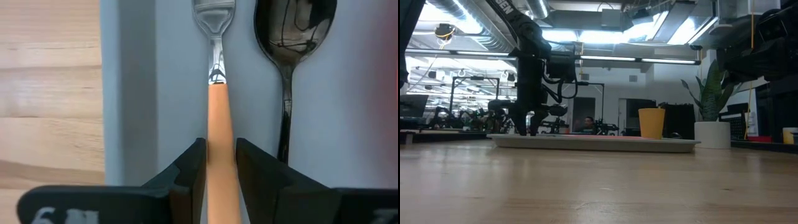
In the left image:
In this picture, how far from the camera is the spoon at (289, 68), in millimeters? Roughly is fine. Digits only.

110

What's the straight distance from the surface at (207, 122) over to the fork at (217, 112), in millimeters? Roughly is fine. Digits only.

12

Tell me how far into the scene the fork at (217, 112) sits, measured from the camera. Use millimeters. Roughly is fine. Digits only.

109

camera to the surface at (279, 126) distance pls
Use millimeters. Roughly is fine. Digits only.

118

